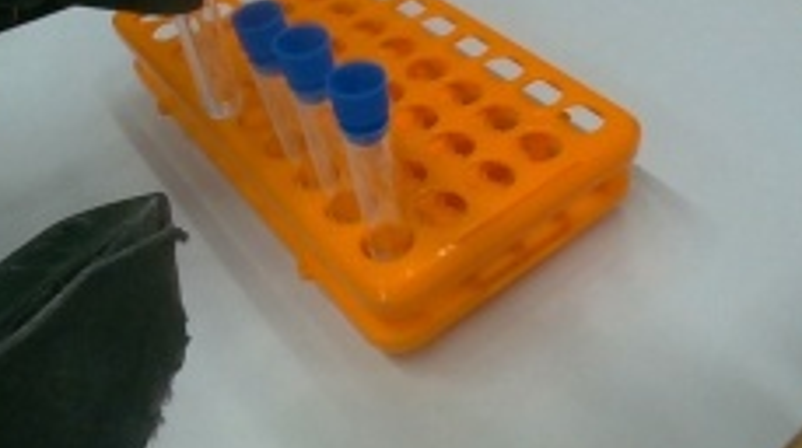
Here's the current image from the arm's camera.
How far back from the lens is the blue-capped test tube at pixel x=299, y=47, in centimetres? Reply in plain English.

From the viewpoint of this photo, the blue-capped test tube at pixel x=299, y=47 is 21.6 cm away.

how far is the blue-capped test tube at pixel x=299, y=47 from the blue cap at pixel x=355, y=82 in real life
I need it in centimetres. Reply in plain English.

The distance from the blue cap at pixel x=355, y=82 to the blue-capped test tube at pixel x=299, y=47 is 2.2 cm.

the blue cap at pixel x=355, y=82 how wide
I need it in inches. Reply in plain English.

The blue cap at pixel x=355, y=82 is roughly 0.6 in across.

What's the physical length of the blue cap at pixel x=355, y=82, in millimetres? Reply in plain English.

End to end, the blue cap at pixel x=355, y=82 spans about 22 mm.

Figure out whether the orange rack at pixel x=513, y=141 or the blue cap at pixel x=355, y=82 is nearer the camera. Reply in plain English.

Weighing the blue cap at pixel x=355, y=82 against the orange rack at pixel x=513, y=141 for camera distance, the nearer is the blue cap.

